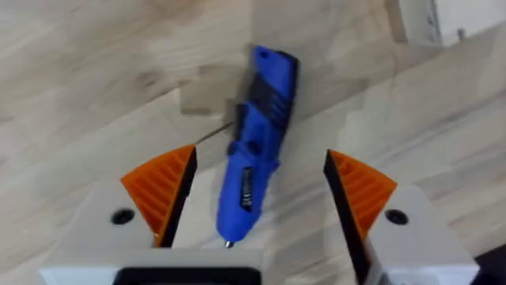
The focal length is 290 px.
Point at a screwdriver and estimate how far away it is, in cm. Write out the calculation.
Location: (254, 154)
Endpoints: (230, 143), (278, 155)
Size in pixels = √((278 - 230)² + (155 - 143)²) = 49 px
True size ≈ 4.9 cm
Depth = focal length · true size / size in pixels = 290 · 4.9 / 49 = 29.0 cm
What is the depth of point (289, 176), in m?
0.338
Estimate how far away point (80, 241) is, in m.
0.105
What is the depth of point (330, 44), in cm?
28.2
